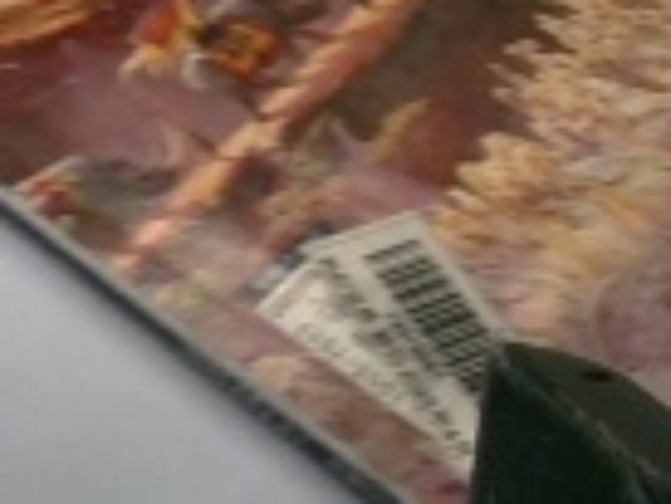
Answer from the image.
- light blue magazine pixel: not visible
- depth to point (497, 232): 16.3 cm
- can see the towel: no
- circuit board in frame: no
